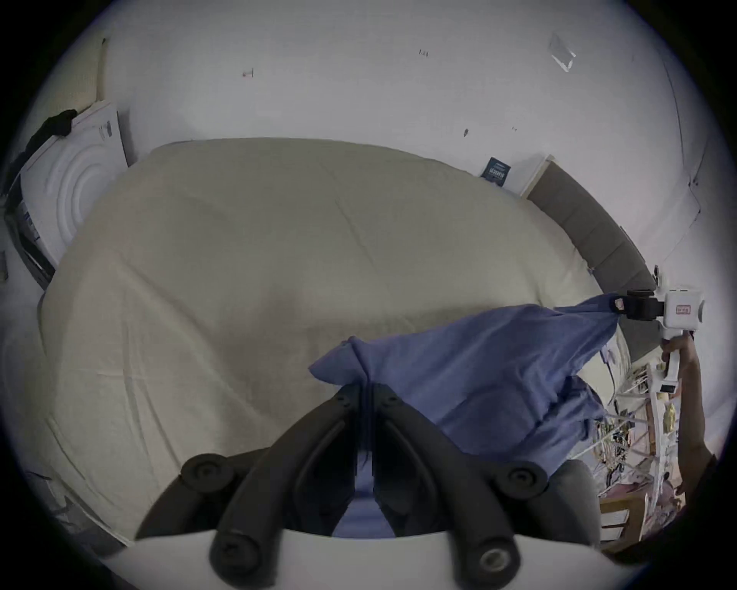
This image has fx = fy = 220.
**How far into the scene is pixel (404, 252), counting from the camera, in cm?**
39.2cm.

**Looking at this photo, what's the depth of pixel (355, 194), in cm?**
47.0cm.

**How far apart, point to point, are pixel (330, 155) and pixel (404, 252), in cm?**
45.9cm.

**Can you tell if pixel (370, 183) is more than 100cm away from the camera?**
No.

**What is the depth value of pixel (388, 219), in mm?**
442mm.

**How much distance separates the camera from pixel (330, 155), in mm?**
595mm.

